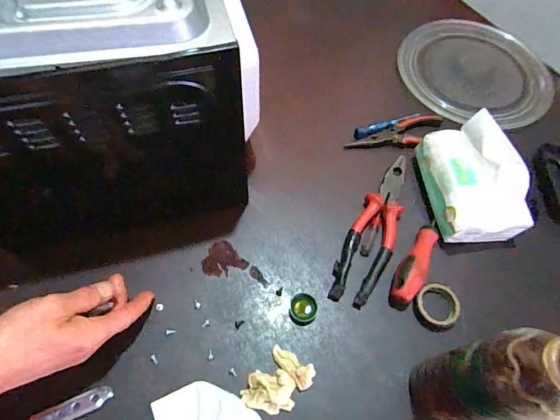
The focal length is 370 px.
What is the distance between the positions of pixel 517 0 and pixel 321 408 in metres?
1.283

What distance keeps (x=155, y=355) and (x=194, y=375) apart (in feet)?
0.155

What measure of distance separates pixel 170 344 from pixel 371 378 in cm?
21.9

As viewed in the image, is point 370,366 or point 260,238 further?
point 260,238

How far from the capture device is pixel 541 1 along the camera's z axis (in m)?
1.074

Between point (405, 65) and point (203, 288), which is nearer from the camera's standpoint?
point (203, 288)

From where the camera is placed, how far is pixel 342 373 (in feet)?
1.314

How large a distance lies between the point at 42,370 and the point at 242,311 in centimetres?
19.2

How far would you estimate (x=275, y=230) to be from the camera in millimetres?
485

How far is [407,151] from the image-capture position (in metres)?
0.538

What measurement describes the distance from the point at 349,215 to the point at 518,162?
8.17 inches

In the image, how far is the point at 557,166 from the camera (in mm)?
546

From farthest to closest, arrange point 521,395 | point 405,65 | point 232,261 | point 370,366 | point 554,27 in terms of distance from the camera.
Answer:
point 554,27, point 405,65, point 232,261, point 370,366, point 521,395

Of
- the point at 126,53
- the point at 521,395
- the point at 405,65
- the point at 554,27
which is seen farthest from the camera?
the point at 554,27

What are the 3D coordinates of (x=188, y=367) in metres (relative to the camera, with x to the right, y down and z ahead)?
(-0.097, 0.166, 0.394)

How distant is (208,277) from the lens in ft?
1.454

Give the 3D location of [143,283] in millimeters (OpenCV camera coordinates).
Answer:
(-158, 85, 433)

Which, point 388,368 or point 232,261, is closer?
point 388,368

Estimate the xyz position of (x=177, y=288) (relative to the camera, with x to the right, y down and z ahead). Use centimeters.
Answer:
(-11.9, 9.1, 43.3)

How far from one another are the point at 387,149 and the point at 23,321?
1.540ft

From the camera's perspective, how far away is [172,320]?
1.360 ft

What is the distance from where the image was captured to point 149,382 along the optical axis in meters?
0.385

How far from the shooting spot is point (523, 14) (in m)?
1.119
